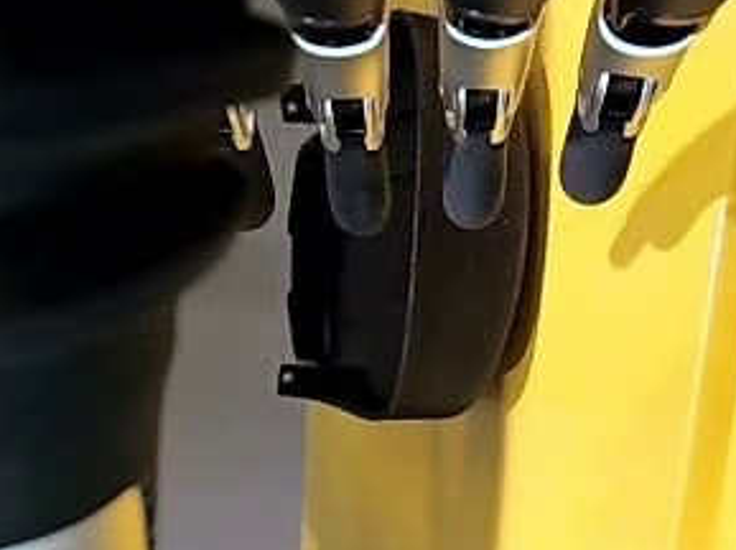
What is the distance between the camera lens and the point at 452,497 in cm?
31.2

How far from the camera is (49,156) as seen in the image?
0.168 ft

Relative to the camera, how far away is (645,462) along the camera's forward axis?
0.605 feet

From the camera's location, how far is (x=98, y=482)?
2.52 inches

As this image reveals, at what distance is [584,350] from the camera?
21.5 cm

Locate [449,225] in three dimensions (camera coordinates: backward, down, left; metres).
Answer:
(-0.230, -0.014, -0.023)

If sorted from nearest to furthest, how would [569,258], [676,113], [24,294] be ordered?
[24,294], [676,113], [569,258]

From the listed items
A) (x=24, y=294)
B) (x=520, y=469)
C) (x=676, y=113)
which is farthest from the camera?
(x=520, y=469)

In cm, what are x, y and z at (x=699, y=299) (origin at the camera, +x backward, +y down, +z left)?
(-16.6, 0.5, -7.0)

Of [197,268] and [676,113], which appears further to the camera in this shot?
[676,113]

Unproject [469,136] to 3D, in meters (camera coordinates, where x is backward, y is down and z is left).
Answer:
(-0.161, -0.027, -0.020)

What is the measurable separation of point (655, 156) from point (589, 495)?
0.296ft

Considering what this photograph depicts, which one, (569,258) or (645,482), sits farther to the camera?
(569,258)

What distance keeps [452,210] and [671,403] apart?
0.066 meters

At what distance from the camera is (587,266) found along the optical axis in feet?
0.705

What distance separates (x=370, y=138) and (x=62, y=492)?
0.114 m

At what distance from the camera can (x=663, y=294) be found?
179 mm

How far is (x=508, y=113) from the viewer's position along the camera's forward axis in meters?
0.157

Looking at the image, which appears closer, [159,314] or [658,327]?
[159,314]

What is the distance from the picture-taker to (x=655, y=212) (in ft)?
0.601

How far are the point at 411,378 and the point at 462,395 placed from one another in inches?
0.83

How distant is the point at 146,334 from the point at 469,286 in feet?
0.599
